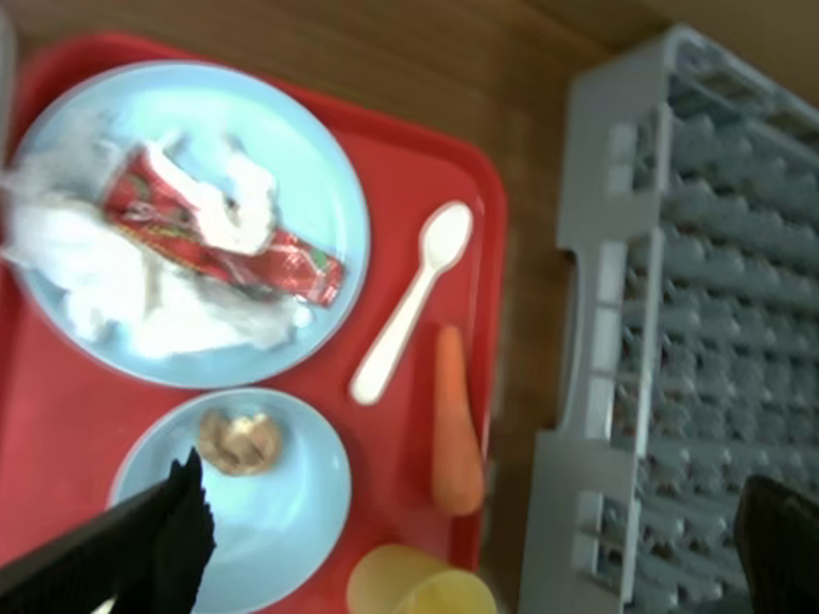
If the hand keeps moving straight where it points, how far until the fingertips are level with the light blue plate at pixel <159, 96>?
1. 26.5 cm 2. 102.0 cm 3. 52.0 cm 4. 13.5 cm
1
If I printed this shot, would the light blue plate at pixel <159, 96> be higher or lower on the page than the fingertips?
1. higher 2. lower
1
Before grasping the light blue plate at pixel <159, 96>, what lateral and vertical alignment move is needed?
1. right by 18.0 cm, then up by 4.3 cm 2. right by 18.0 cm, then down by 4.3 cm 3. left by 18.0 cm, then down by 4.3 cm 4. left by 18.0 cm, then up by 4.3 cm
4
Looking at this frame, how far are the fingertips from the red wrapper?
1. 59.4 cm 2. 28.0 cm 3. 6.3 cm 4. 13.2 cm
2
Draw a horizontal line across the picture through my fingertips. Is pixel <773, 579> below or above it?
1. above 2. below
2
